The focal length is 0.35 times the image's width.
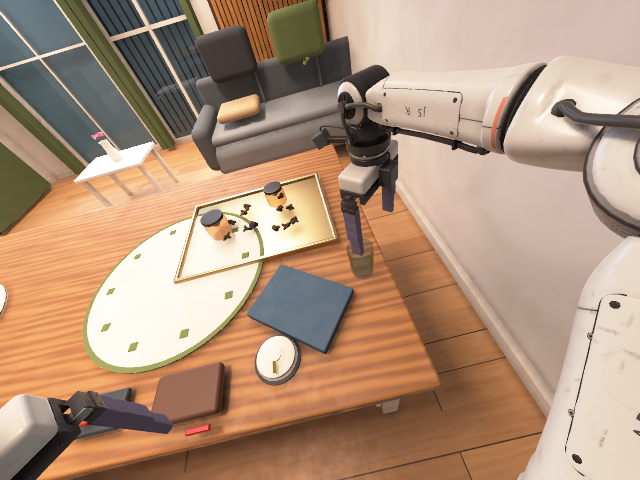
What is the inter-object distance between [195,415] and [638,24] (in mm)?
1241

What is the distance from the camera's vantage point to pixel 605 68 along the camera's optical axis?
0.494 ft

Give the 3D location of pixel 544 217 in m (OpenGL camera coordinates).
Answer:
(0.748, 0.075, -0.819)

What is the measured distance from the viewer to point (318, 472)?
3.399 feet

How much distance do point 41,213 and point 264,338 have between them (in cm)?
436.0

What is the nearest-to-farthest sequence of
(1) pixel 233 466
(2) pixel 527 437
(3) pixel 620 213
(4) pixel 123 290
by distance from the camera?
1. (3) pixel 620 213
2. (4) pixel 123 290
3. (2) pixel 527 437
4. (1) pixel 233 466

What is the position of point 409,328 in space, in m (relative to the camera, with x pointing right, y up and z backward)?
(0.227, -0.224, -0.622)

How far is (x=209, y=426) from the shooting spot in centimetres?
53.2

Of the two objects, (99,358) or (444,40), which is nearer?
(99,358)

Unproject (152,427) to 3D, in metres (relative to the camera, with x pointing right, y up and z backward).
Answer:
(-0.208, -0.233, -0.306)

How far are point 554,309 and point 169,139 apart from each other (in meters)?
4.482

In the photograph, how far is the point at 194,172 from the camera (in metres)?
3.113

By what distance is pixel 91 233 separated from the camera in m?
1.224

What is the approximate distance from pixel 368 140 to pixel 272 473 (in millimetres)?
1381

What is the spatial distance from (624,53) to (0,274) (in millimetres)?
2300

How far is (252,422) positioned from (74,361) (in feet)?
2.085

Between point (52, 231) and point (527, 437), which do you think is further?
point (52, 231)

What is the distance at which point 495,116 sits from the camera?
19.0 centimetres

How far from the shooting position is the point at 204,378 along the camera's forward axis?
0.601m

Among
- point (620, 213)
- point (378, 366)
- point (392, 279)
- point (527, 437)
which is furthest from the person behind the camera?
point (527, 437)

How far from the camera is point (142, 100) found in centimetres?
323.6

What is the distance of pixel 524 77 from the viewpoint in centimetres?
17.8

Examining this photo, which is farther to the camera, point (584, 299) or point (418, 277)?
point (418, 277)
